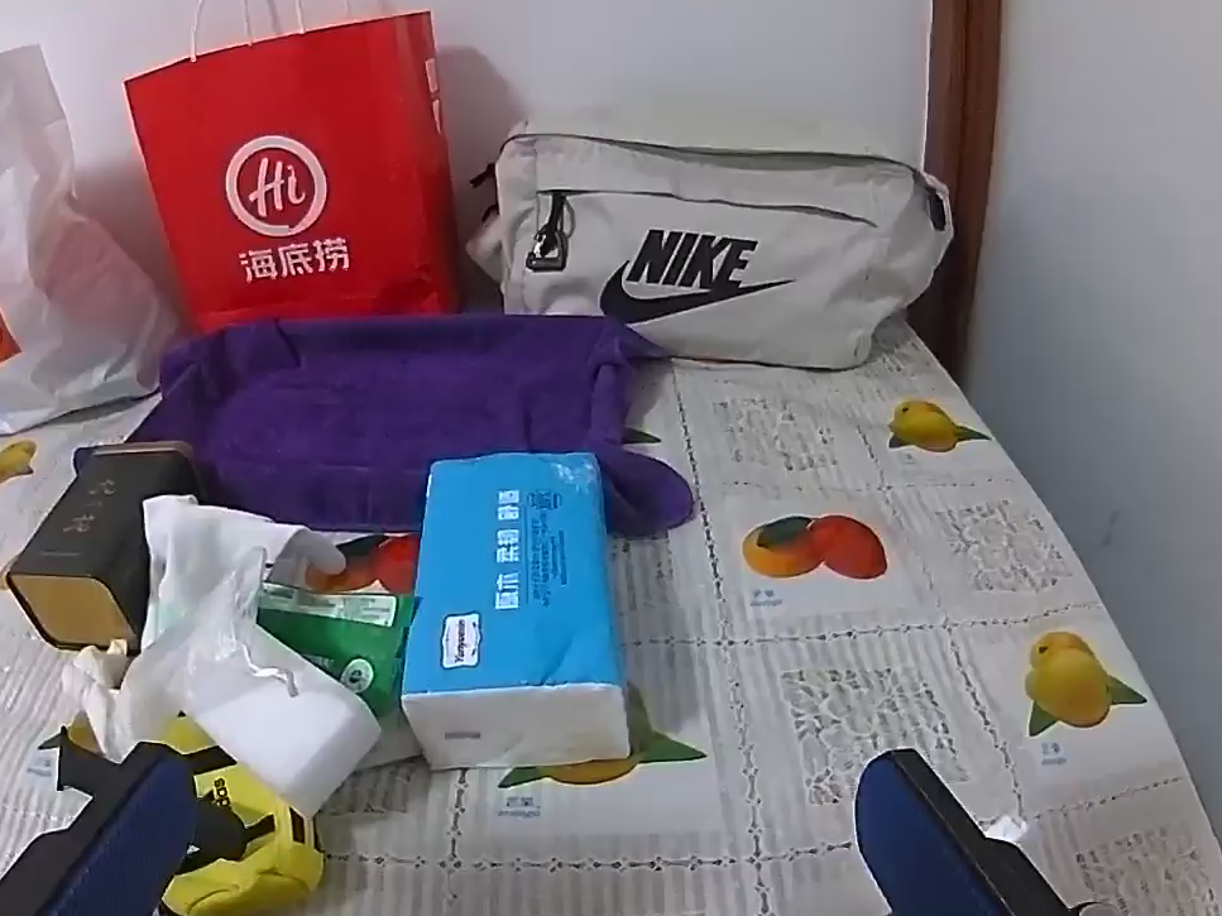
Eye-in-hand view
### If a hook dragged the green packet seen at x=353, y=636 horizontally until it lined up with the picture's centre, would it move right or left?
right

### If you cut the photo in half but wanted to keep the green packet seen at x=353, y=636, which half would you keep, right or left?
left

